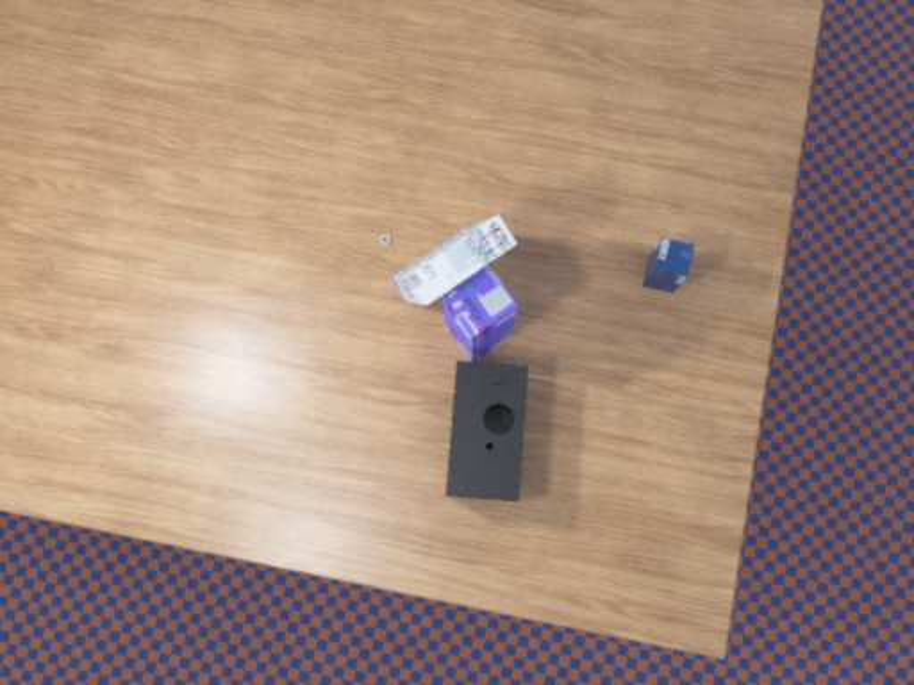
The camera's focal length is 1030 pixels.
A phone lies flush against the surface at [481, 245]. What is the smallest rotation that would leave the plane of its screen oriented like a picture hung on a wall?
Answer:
75 degrees
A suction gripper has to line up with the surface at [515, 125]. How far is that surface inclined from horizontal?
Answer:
0 degrees
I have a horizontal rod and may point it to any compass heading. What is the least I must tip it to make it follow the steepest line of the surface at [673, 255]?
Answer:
0 degrees
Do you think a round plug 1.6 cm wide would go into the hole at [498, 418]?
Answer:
yes
